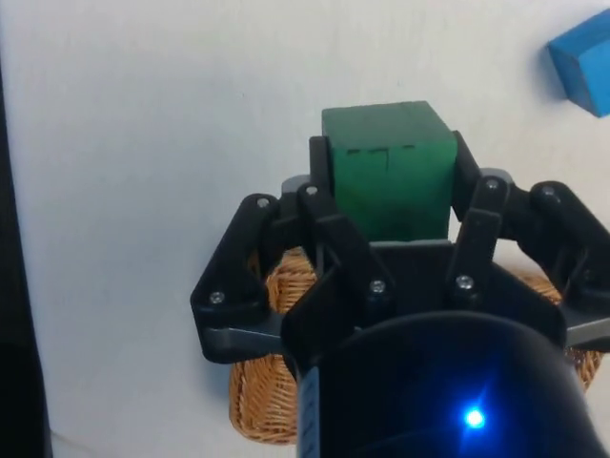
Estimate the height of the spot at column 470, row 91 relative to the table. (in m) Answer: Approximately 0.000 m
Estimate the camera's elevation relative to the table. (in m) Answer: Approximately 0.430 m
